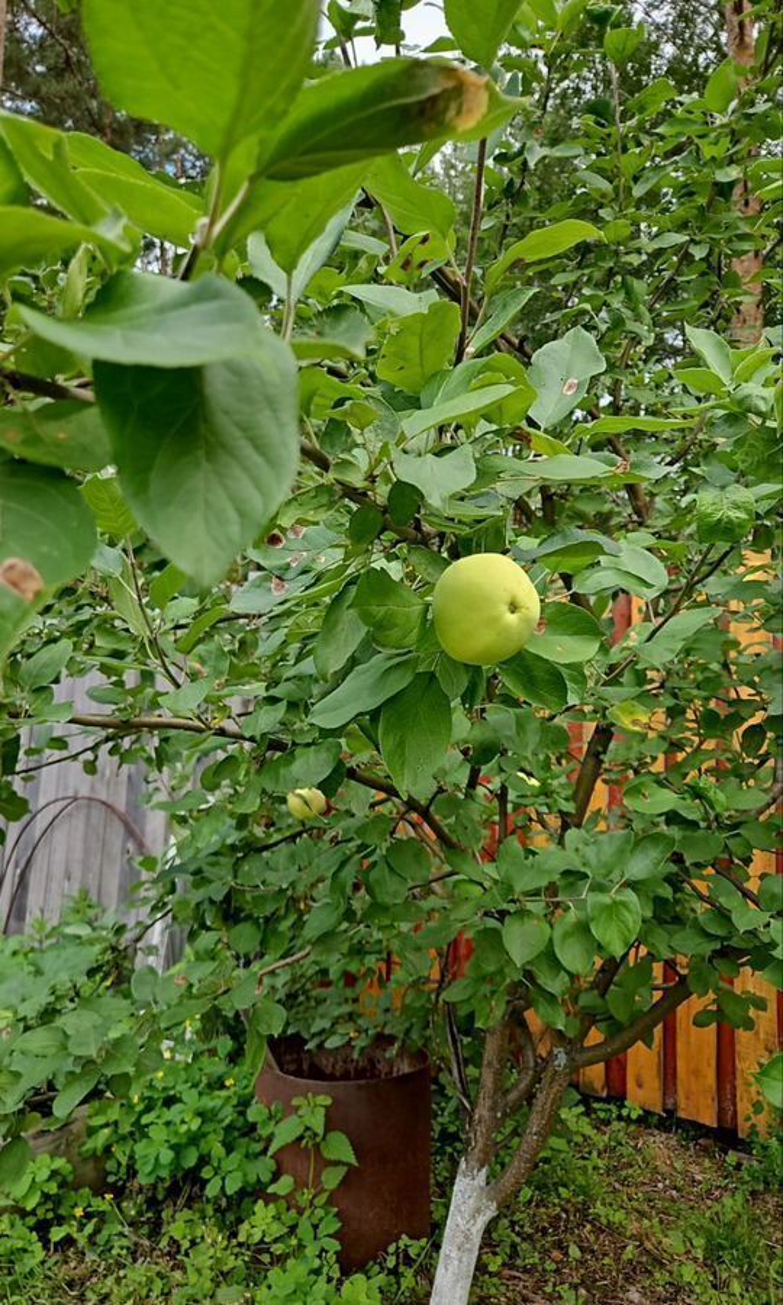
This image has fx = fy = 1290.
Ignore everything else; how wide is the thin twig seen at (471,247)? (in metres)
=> About 0.005 metres, judging by the image.
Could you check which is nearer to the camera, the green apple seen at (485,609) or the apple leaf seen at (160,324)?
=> Closer: the apple leaf
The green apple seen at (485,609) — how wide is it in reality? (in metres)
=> The green apple seen at (485,609): about 0.065 metres.
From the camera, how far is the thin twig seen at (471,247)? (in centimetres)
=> Looks like 79.8 centimetres.
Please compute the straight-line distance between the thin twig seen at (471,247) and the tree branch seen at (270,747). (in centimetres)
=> Looks like 67.2 centimetres.
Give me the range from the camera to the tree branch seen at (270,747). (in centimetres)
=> Estimated at 134.5 centimetres.
